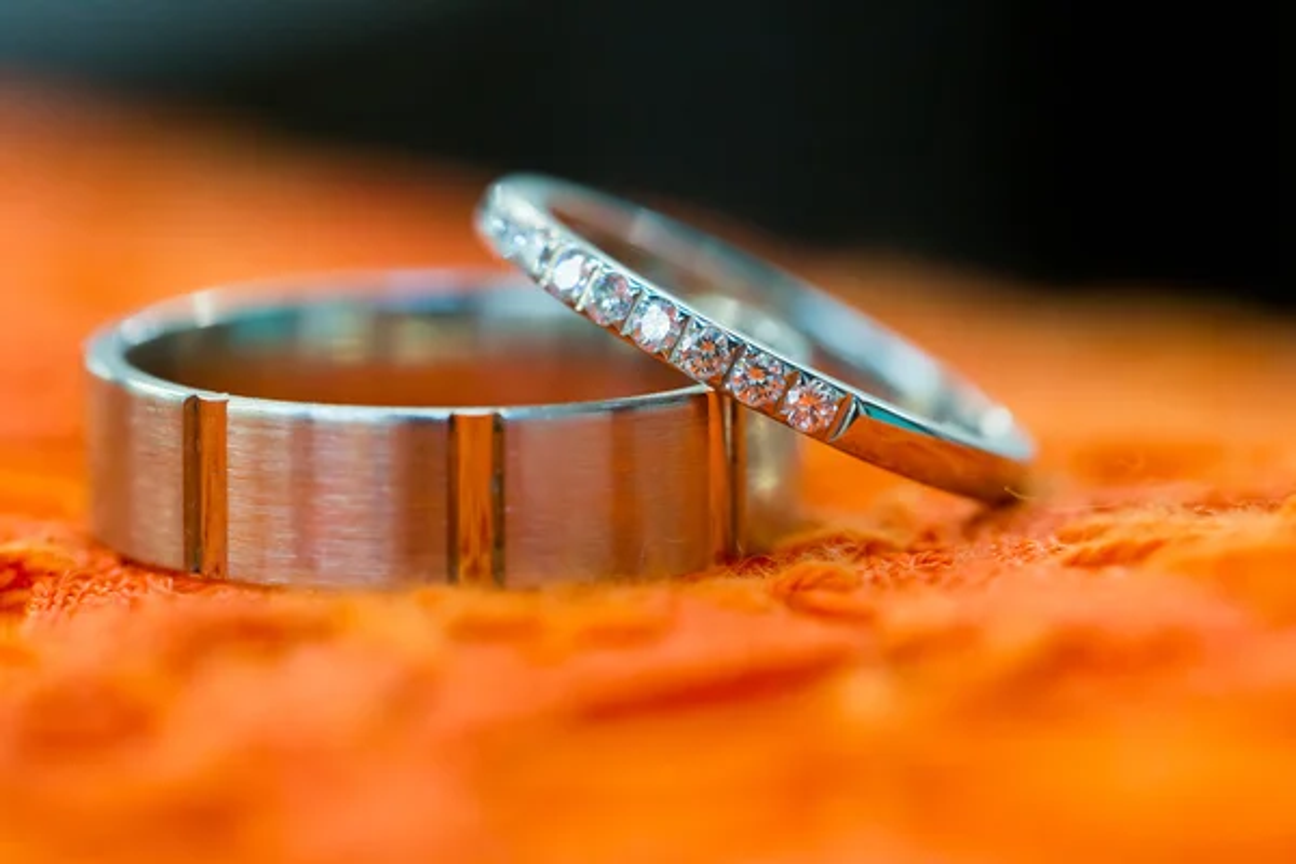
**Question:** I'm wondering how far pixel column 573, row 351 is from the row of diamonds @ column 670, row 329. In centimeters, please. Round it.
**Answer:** It comes to 2 cm.

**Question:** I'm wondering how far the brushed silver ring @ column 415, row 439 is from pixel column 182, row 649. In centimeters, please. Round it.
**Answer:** It comes to 1 cm.

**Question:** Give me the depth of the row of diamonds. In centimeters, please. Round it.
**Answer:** 7 cm, roughly.

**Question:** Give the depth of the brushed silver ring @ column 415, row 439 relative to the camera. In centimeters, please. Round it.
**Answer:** 7 cm.

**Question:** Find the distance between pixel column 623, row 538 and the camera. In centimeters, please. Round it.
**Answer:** About 7 cm.

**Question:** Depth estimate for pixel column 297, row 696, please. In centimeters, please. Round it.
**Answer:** It's about 6 cm away.

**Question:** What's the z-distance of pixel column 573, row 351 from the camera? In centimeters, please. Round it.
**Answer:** I'd say 10 cm.

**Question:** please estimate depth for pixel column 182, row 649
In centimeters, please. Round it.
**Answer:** That's 6 cm.

